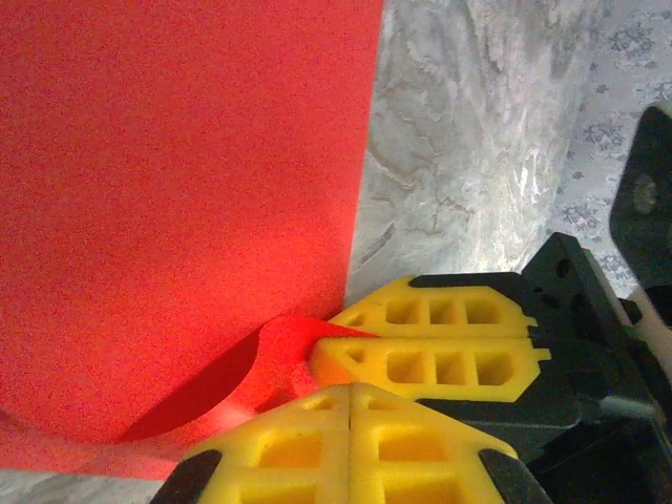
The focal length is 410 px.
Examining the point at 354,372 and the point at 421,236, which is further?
the point at 421,236

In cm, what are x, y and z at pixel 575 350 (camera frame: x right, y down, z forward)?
(6.4, 2.7, 11.2)

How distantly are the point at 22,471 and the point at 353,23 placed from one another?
0.389ft

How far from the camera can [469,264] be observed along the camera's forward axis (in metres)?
0.27

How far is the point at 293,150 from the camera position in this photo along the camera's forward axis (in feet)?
0.33

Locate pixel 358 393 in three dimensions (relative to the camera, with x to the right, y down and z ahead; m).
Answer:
(0.004, 0.028, 0.083)

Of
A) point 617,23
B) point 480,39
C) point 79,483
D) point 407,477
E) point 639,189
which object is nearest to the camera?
point 407,477

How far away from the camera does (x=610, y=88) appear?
0.54 metres

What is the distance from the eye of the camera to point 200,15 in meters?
0.07

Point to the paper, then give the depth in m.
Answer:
(211, 408), 0.099 m

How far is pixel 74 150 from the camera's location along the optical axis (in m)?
0.06

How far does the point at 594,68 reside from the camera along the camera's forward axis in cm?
54.1

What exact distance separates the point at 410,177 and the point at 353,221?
0.04 m

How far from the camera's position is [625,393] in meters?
0.10

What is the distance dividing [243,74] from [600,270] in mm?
129

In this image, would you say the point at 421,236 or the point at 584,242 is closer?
the point at 421,236

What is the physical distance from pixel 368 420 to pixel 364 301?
2.46 inches

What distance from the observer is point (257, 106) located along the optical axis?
0.292ft
